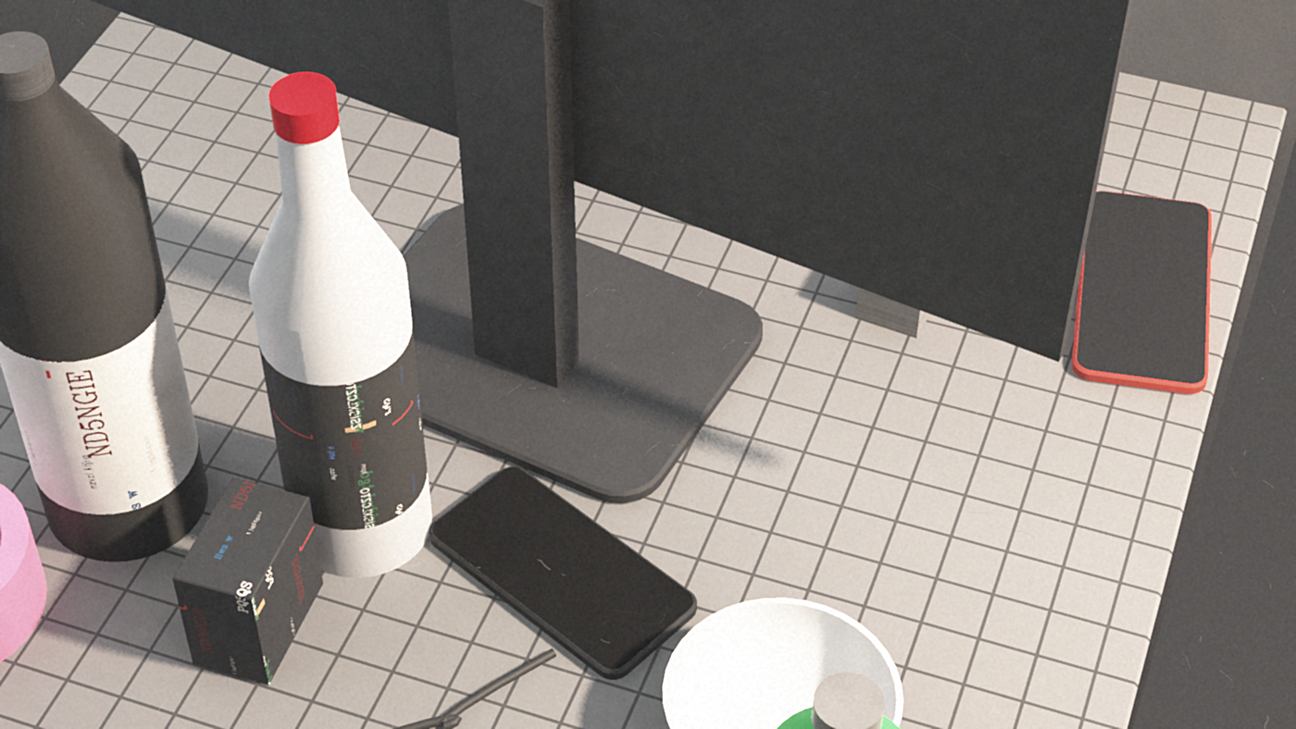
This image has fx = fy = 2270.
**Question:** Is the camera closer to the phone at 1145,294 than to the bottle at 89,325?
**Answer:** Nope

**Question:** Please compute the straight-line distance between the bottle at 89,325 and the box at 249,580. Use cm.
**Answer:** 14.7 centimeters

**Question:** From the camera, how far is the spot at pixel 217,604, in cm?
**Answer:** 111.9 centimeters

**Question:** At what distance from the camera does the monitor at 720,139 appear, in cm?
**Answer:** 113.0 centimeters

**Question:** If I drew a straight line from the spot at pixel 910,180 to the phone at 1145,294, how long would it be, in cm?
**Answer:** 31.3 centimeters

